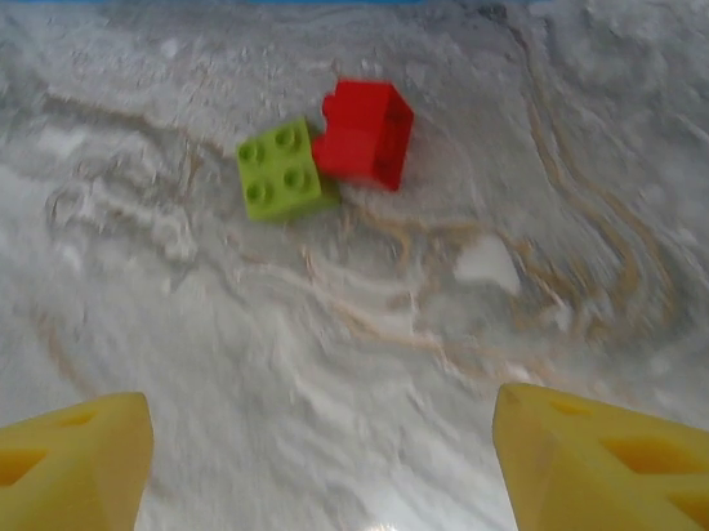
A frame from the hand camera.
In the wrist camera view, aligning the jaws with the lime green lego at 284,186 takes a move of 12 mm left and 6 mm up.
